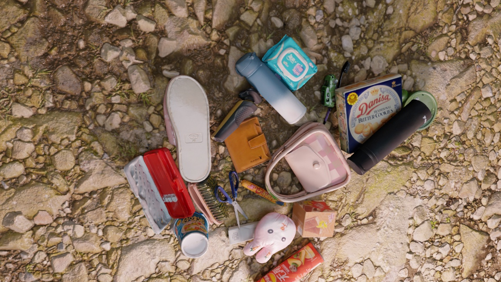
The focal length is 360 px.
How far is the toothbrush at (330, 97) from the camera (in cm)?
101.5
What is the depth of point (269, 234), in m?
0.987
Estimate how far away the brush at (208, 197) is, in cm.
97.0
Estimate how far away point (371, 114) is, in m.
0.958
